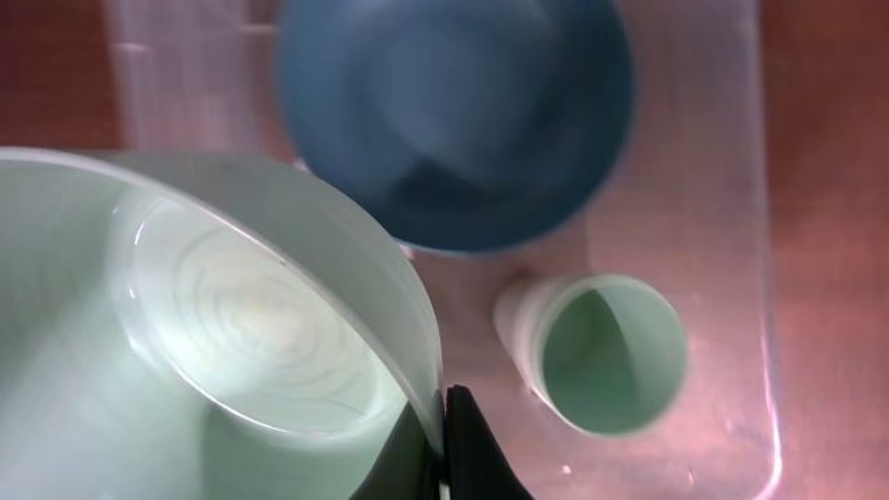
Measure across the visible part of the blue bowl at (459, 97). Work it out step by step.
Real size ~ 19.3 cm
Edges: (288, 127), (627, 127)
Size in pixels = 627 - 288 = 339 px
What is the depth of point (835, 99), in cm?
37.4
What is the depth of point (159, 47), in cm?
29.5
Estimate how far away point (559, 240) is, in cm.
34.1
